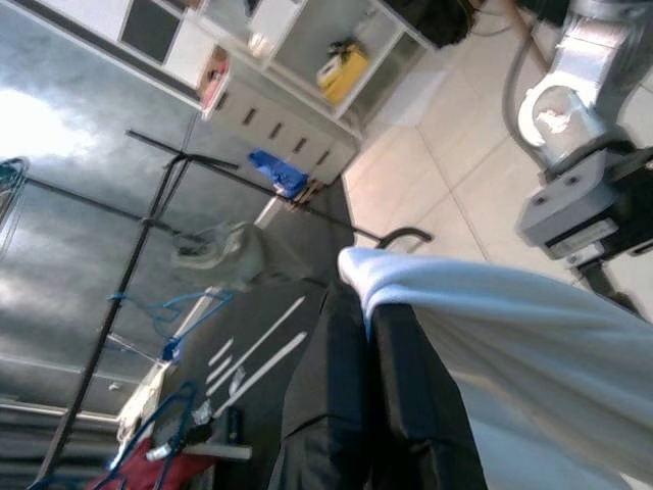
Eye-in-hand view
Q: Estimate the distance between the camera and pixel (x=586, y=254). (Unit: mm) Number only.
A: 260
Q: Please tell me the depth of pixel (x=472, y=214) as seen from the camera. (Unit: mm) Number only.
A: 1282
Q: i need the depth for the white cloth located at (x=510, y=338)
(Unit: mm) Number only.
A: 112
Q: What distance is pixel (x=549, y=308) from the camera at in mm? Number only.
A: 113
Q: Checking: how far is the white cloth located at (x=510, y=338) from pixel (x=470, y=216) in mm? Number only.
A: 1243
